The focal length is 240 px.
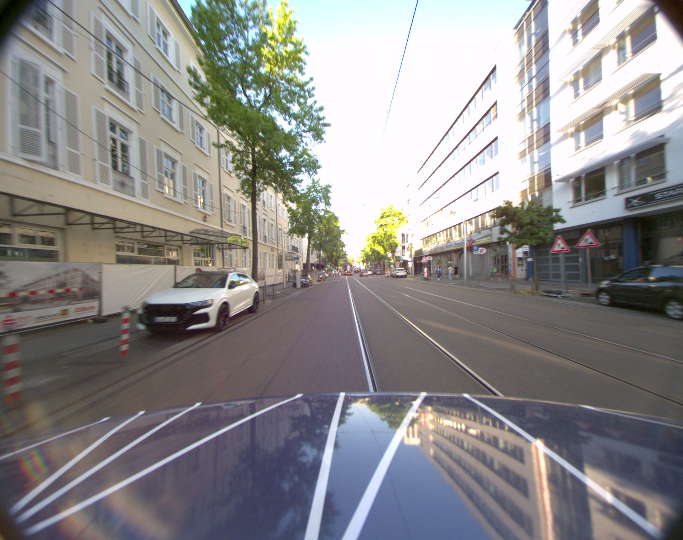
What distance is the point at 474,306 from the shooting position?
9.83 metres

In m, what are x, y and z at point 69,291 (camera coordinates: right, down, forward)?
(-8.27, 0.57, 7.24)

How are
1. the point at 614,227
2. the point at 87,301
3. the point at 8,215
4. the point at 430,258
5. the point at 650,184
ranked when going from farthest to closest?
1. the point at 430,258
2. the point at 614,227
3. the point at 650,184
4. the point at 87,301
5. the point at 8,215

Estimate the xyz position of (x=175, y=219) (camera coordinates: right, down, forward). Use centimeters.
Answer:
(-907, -289, 1302)

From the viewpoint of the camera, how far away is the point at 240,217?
2112 centimetres

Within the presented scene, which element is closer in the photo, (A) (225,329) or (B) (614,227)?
(A) (225,329)

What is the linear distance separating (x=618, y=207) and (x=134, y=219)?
907 inches

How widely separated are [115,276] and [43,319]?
238 cm

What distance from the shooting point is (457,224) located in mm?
29040

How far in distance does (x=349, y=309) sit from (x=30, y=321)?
9273 millimetres

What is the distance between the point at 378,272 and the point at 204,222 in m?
58.4

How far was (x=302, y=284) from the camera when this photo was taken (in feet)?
80.7

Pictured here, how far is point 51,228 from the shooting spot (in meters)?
7.46

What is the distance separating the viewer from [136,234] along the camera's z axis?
9392 millimetres

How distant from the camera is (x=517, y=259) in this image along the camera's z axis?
64.3 feet

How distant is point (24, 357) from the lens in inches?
206

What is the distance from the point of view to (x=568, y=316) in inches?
302

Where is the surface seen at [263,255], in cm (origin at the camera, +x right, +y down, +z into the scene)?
(-887, -189, 2675)

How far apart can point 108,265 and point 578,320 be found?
16.0 m

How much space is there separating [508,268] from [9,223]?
94.0ft

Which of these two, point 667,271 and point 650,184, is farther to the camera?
point 650,184

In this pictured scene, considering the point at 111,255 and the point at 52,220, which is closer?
the point at 52,220

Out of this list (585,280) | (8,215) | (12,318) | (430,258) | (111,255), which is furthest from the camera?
(430,258)
